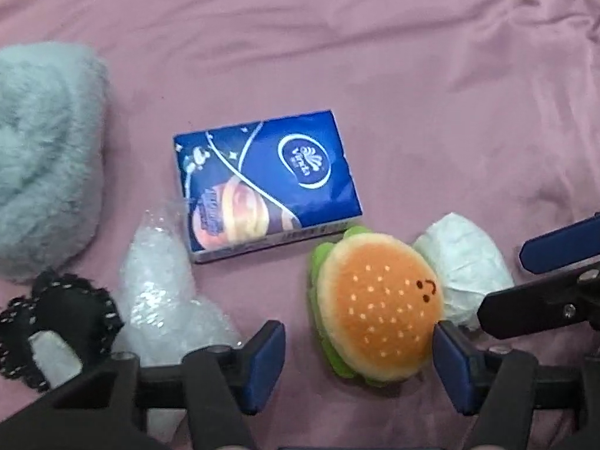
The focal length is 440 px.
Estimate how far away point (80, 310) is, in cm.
11.8
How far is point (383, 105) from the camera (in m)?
0.231
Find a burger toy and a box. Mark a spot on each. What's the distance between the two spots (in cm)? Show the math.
Burger toy: pixel (374, 294), depth ≈ 15.3 cm
Box: pixel (269, 182), depth ≈ 17.3 cm
Difference across the image ≈ 5.8 cm
Depth difference = 17.3 − 15.3 = 2.0 cm
Total distance = √(difference across the image² + depth difference²) = √(5.8² + 2.0²) = 6.1 cm
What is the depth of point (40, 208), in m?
0.119
